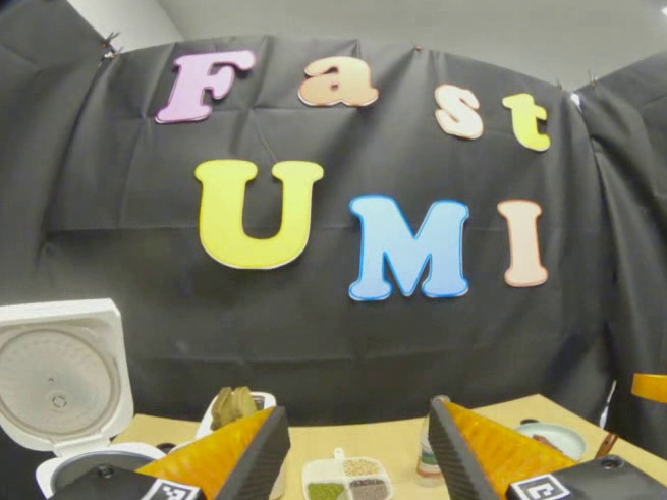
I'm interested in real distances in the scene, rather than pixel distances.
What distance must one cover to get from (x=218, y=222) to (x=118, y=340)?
51.5cm

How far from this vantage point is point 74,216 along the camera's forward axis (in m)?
0.761

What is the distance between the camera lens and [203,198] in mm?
840

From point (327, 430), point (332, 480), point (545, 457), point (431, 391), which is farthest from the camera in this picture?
point (431, 391)

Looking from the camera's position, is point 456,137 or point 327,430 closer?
point 327,430

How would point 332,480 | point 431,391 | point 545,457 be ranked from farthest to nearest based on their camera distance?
1. point 431,391
2. point 332,480
3. point 545,457

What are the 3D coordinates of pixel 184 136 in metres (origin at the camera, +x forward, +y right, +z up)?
(0.853, -0.449, 0.390)

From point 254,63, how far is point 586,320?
5.029 feet

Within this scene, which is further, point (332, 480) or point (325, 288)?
point (325, 288)

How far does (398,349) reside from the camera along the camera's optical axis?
0.866 m

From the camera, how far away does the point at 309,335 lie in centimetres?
85.1

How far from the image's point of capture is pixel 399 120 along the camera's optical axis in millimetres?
923

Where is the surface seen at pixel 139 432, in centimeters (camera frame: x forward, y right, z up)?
(62.7, -53.8, -54.2)

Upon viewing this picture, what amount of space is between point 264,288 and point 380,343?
1.195ft

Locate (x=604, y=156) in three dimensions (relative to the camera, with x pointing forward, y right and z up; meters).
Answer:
(0.837, 0.983, 0.417)

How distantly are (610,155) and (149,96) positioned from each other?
161.5 centimetres

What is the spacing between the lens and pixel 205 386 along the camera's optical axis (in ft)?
2.599

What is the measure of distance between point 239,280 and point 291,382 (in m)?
0.352

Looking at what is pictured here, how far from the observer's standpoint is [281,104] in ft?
2.967

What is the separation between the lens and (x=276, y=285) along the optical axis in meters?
0.852

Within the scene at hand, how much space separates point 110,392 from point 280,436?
0.432m

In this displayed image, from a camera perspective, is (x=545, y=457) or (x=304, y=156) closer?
(x=545, y=457)

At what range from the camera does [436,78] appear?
93.8 centimetres
